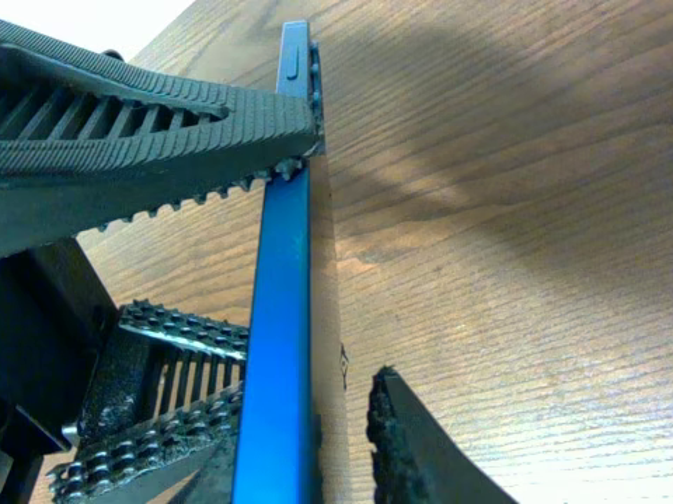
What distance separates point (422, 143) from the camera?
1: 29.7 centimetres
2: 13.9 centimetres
1

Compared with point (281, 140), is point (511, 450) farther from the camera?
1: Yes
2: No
1

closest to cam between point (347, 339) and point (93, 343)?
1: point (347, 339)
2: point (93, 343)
2

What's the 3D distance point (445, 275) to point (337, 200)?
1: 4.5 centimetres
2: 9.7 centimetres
2

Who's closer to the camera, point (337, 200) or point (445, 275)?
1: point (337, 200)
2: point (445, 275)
2

